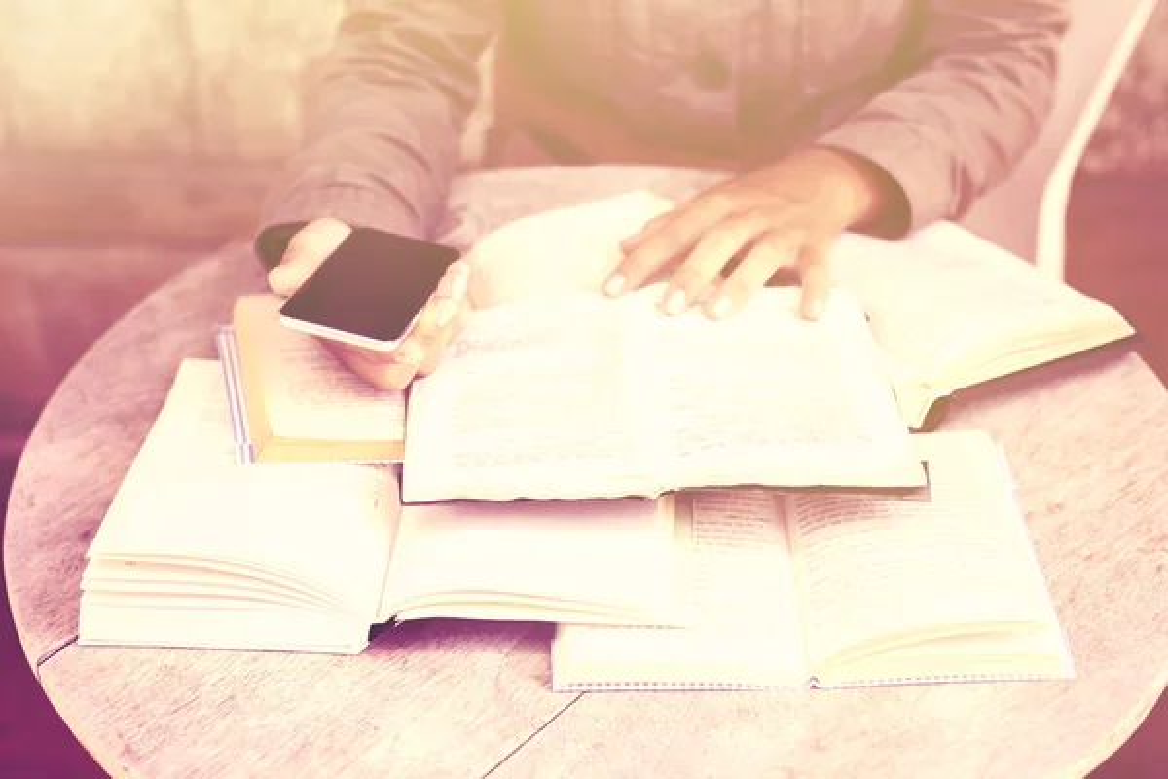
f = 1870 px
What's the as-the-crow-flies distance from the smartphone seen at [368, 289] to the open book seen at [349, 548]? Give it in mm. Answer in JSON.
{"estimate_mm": 158}

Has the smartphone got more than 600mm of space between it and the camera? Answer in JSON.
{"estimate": true}

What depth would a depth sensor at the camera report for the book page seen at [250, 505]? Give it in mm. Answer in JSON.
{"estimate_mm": 968}

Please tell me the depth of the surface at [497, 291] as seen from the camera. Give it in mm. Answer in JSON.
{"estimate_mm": 1125}

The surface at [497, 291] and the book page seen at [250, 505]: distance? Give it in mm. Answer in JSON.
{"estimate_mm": 231}

